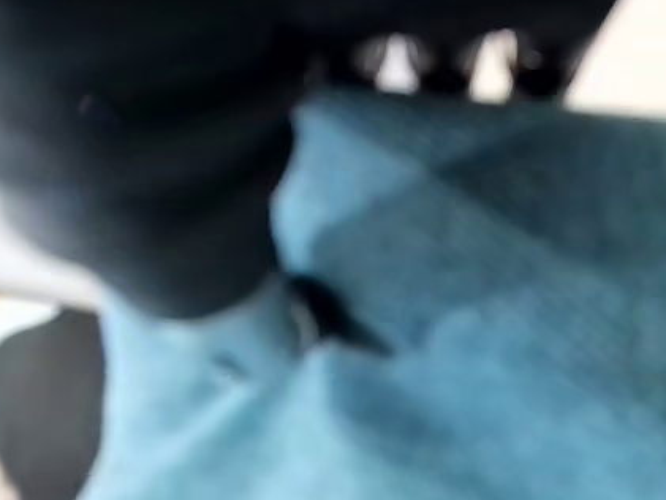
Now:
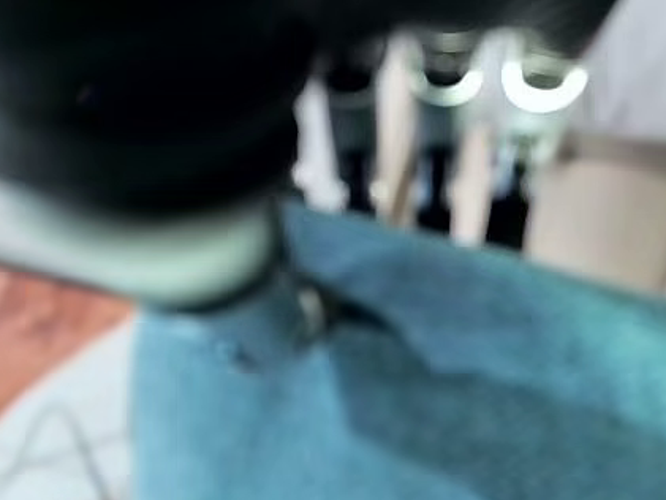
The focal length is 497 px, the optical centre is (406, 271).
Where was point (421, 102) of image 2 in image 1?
moved
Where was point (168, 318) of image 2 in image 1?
on the gripper
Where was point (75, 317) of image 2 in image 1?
out of view
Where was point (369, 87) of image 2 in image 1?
on the gripper
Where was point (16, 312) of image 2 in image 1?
out of view
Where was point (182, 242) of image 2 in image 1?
moved
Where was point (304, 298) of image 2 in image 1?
on the gripper
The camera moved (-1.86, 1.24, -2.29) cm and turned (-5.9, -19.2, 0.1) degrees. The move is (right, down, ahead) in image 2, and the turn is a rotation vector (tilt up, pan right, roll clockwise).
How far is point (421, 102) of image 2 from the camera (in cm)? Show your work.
In image 1: it moved, so can't triangulate
Depth: about 11.7 cm
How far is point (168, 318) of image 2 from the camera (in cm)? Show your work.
In image 1: it moves with the camera, so can't triangulate
Depth: about 7.3 cm
